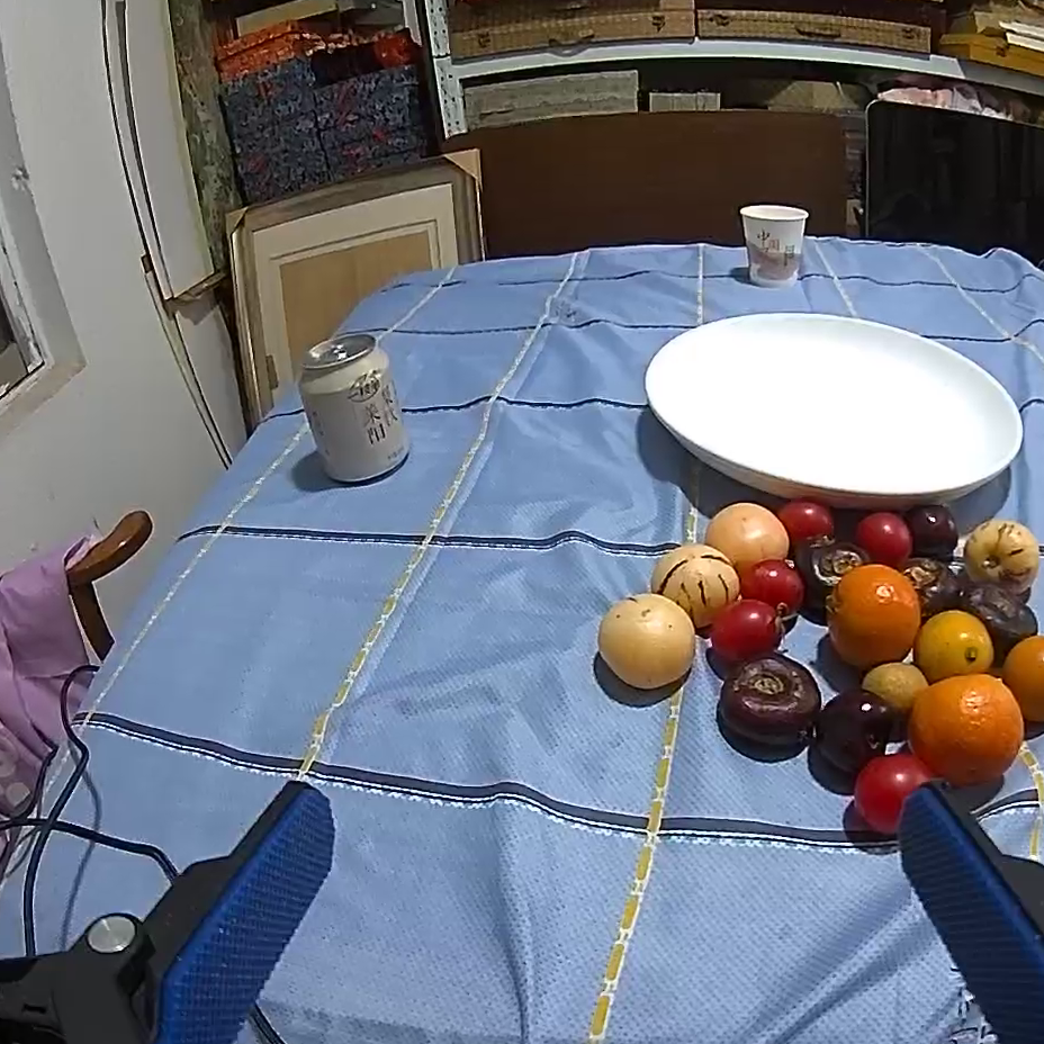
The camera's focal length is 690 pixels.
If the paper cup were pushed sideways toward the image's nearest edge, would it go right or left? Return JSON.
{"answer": "right"}
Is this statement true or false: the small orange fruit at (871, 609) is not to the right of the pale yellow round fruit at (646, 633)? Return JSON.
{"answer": "false"}
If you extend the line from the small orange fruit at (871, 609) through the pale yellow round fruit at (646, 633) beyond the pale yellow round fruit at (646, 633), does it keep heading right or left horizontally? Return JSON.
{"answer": "left"}
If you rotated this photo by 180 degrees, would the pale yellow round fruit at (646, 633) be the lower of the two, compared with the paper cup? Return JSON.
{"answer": "no"}
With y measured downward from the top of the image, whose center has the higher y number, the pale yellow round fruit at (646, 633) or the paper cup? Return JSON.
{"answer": "the pale yellow round fruit"}
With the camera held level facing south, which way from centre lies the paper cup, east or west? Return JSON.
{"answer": "west"}
